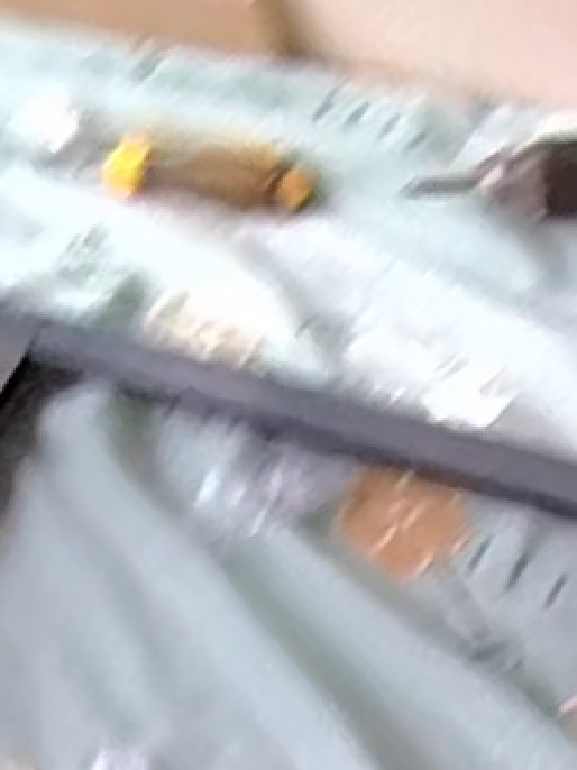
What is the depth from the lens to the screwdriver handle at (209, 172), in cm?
76.7
